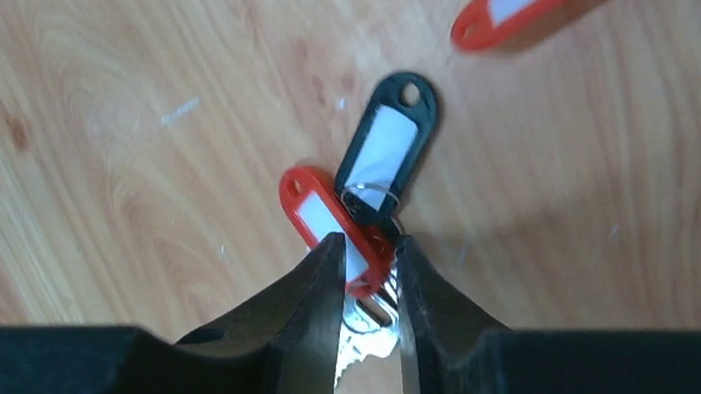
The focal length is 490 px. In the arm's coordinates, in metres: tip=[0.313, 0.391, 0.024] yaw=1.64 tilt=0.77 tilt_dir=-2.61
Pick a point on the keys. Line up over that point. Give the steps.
Keys: pixel (366, 323)
Spot straight below the gripper: (370, 246)
Offset right in the image ≈ -0.004 m
Offset up in the image ≈ -0.029 m
Image right, in the arm's axes = (cos(yaw), sin(yaw)) = (cos(1.64), sin(1.64)) = (-0.069, 0.998)
Image up, in the arm's axes = (-sin(yaw), cos(yaw)) = (-0.998, -0.069)
Move = offset right * image right + offset up * image up = -0.004 * (-0.069, 0.998) + (-0.029) * (-0.998, -0.069) = (0.029, -0.002) m
New position = tip + move = (0.313, 0.391) + (0.029, -0.002) = (0.342, 0.389) m
Length of the move = sqrt(0.029^2 + (-0.002)^2) = 0.029 m
Lined up already (within 0.02 m)? 0.029 >= 0.02, so no
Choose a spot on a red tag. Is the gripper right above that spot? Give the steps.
Red tag: pixel (315, 218)
Spot straight below the gripper: (370, 246)
Offset right in the image ≈ -0.019 m
Offset up in the image ≈ 0.006 m
Image right, in the arm's axes = (cos(yaw), sin(yaw)) = (cos(1.64), sin(1.64)) = (-0.069, 0.998)
Image up, in the arm's axes = (-sin(yaw), cos(yaw)) = (-0.998, -0.069)
Move = offset right * image right + offset up * image up = -0.019 * (-0.069, 0.998) + 0.006 * (-0.998, -0.069) = (-0.005, -0.019) m
New position = tip + move = (0.313, 0.391) + (-0.005, -0.019) = (0.308, 0.372) m
Length of the move = sqrt((-0.005)^2 + (-0.019)^2) = 0.01965 m
Lined up (within 0.02 m)? 0.01965 < 0.02, so yes
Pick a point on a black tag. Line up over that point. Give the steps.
Black tag: pixel (386, 139)
Spot straight below the gripper: (370, 246)
Offset right in the image ≈ 0.004 m
Offset up in the image ≈ 0.033 m
Image right, in the arm's axes = (cos(yaw), sin(yaw)) = (cos(1.64), sin(1.64)) = (-0.069, 0.998)
Image up, in the arm's axes = (-sin(yaw), cos(yaw)) = (-0.998, -0.069)
Move = offset right * image right + offset up * image up = 0.004 * (-0.069, 0.998) + 0.033 * (-0.998, -0.069) = (-0.033, 0.002) m
New position = tip + move = (0.313, 0.391) + (-0.033, 0.002) = (0.280, 0.393) m
Length of the move = sqrt((-0.033)^2 + 0.002^2) = 0.033 m
Lined up already (within 0.02 m)? 0.033 >= 0.02, so no
